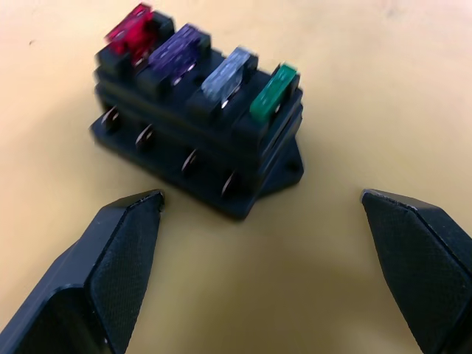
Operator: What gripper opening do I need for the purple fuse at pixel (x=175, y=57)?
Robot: Around 1.1cm across.
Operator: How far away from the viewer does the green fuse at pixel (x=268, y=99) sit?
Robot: It's roughly 8.4cm from the lens.
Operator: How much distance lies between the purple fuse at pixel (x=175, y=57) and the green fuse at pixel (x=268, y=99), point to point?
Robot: It's about 3.3cm.
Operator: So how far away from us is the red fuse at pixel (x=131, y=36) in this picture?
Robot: It's 9.4cm away.
